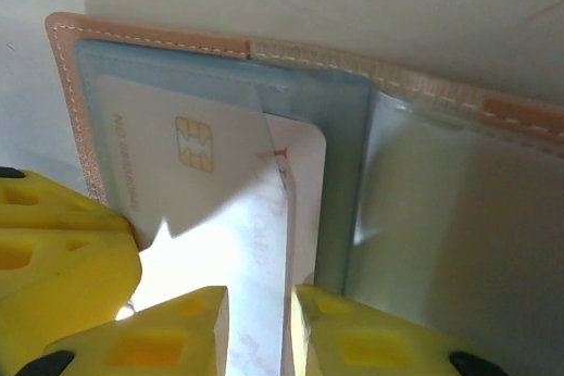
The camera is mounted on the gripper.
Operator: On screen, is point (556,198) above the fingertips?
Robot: Yes.
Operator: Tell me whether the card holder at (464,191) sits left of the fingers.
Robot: no
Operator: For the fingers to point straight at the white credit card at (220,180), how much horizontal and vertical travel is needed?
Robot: Jog 8 millimetres to the left and 30 millimetres up.
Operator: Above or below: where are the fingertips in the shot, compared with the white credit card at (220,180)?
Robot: The fingertips appear below the white credit card at (220,180) in the shot.
